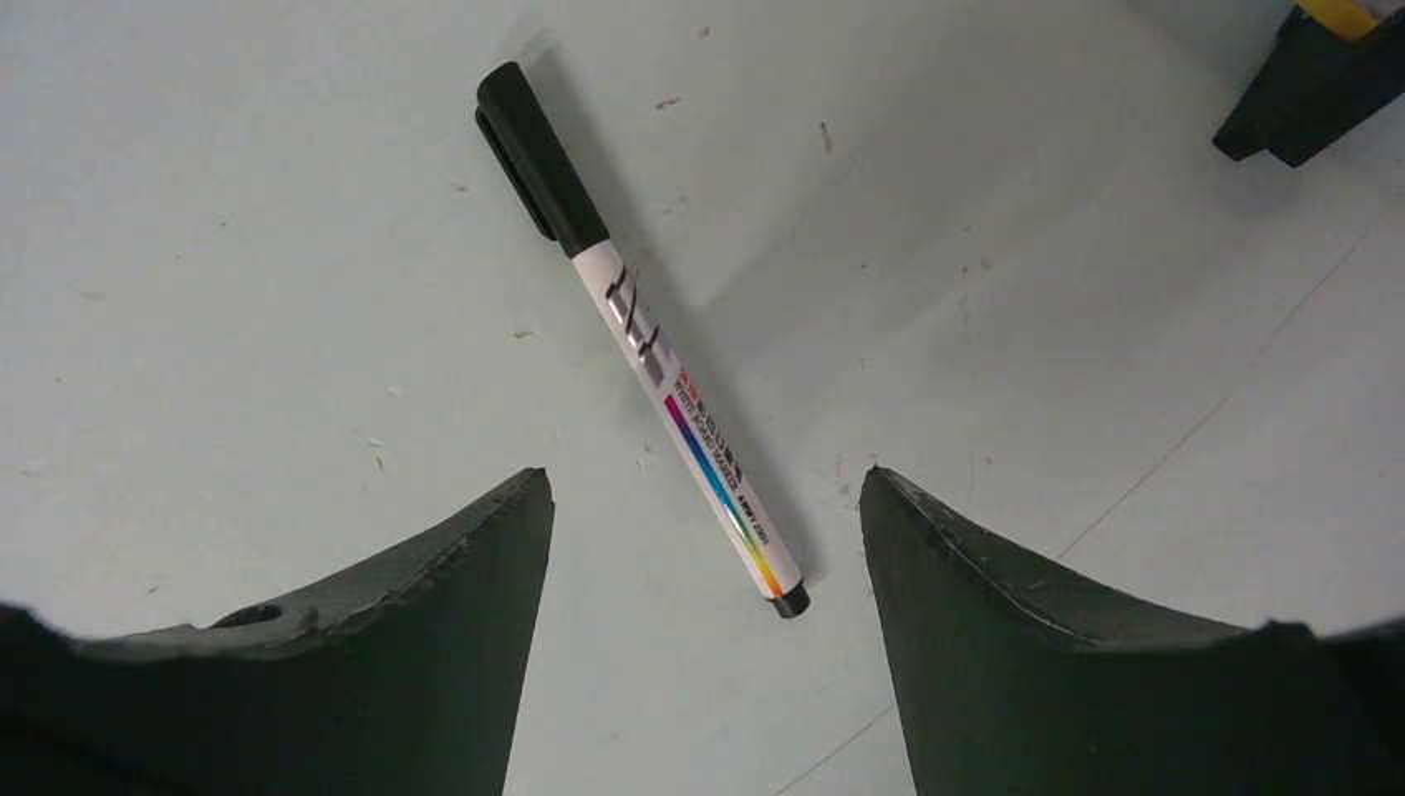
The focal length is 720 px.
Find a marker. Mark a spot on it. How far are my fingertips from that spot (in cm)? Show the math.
Where the fingertips would meet: pixel (705, 483), depth ≈ 14.9 cm
Marker: pixel (514, 125), depth ≈ 15.3 cm
Ahead = object depth - fingertip depth = 15.3 - 14.9 = 0.4 cm
Right of the fingertips ≈ -4.1 cm
Down from the fingertips ≈ -7.6 cm
Distance = √(ahead² + right² + down²) = √(0.4² + (-4.1)² + (-7.6)²) = 8.6 cm
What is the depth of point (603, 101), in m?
0.162
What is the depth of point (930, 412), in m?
0.177
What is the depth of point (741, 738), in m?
0.186
